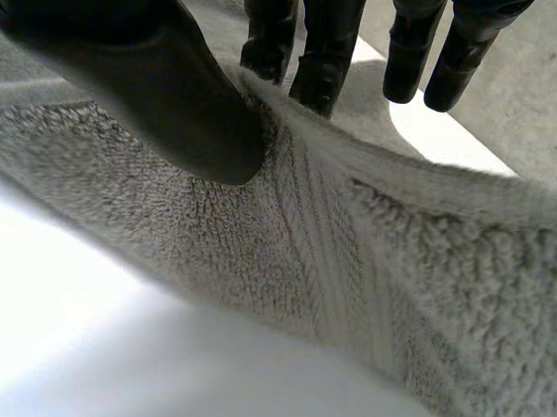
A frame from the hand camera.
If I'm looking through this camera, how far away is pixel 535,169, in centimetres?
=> 58.4
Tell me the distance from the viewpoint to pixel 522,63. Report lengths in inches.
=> 23.3
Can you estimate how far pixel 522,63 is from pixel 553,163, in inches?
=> 6.3
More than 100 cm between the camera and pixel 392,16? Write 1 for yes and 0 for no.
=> 0
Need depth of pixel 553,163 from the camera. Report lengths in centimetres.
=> 56.6
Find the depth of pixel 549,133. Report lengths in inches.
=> 22.4
